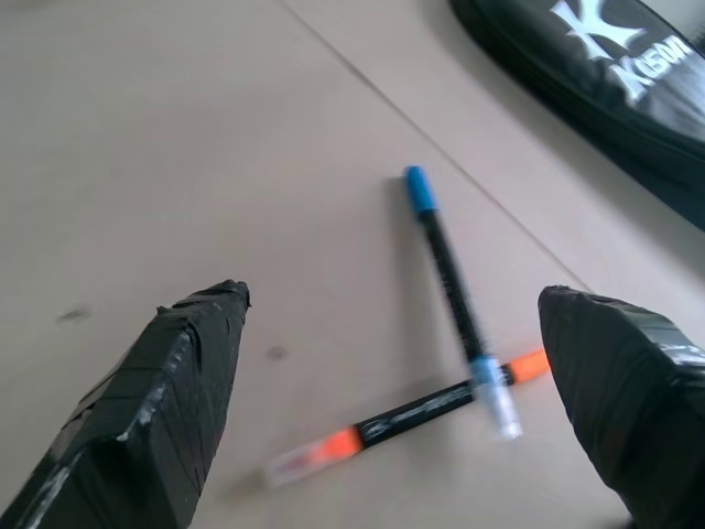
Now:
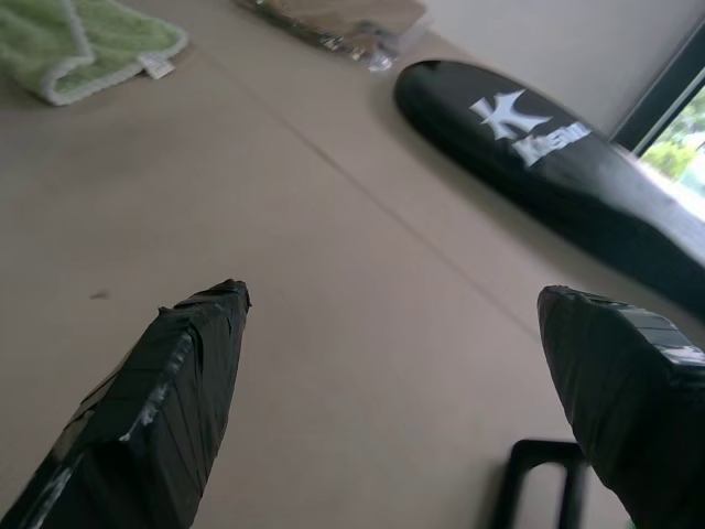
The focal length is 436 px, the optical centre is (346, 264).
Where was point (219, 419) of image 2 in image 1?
on the gripper
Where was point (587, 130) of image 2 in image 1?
[689, 46]
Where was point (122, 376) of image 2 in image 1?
on the gripper
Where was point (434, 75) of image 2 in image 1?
out of view
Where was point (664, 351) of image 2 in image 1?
on the gripper
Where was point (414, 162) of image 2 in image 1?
[478, 87]
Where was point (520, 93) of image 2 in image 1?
out of view
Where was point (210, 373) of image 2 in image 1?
on the gripper
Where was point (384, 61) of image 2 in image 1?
out of view
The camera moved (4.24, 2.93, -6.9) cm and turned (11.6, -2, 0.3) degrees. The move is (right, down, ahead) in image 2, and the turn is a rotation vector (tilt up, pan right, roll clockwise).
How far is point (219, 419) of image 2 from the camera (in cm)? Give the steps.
In image 1: it moves with the camera, so can't triangulate
Depth ~ 8.2 cm
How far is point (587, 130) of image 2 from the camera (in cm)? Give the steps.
In image 1: (689, 46)
Lens distortion: small
Without the rotation = (689, 46) rotated by (-11.6, 2, -0.3) degrees = (686, 142)
Shift in x = 686 - 587 = 99 px
Pixels from centre = 686 - 346 = 340 px
Depth = (focal length * move right - pixels from centre * move ahead) / shift = (436 * 4.24 - 340 * (-6.9)) / 99 = (1848.64 - (-2346)) / 99 = 4194.64 / 99 = 42.4 cm
